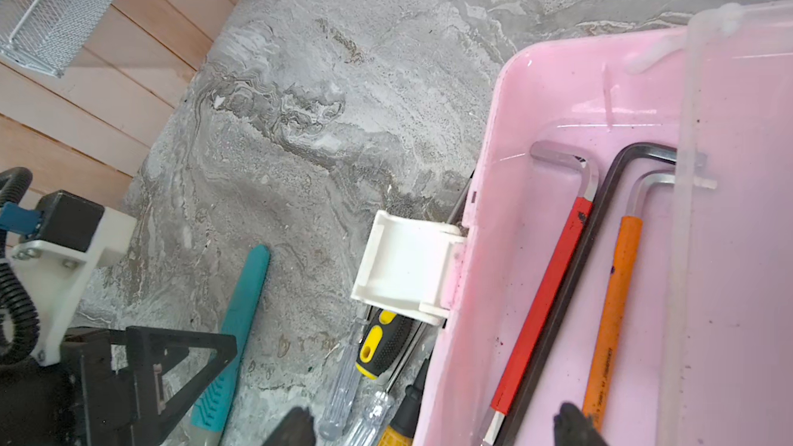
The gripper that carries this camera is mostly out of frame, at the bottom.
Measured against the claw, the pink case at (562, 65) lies right.
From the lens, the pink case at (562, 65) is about 9.2 inches away.
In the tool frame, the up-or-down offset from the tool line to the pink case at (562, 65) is 1.9 inches up.
